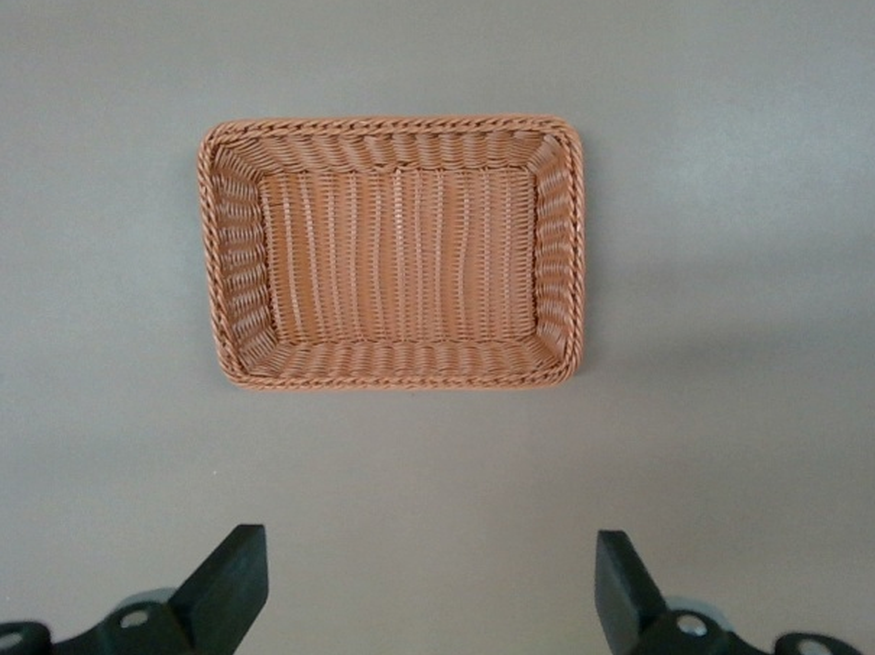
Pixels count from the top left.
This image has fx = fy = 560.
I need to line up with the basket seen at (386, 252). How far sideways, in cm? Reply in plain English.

To line the gripper up with the basket seen at (386, 252), it needs to move 7.1 centimetres left.

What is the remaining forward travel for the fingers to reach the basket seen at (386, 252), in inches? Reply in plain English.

In the gripper's forward direction, the gap from the tips to the basket seen at (386, 252) measures 16.2 inches.

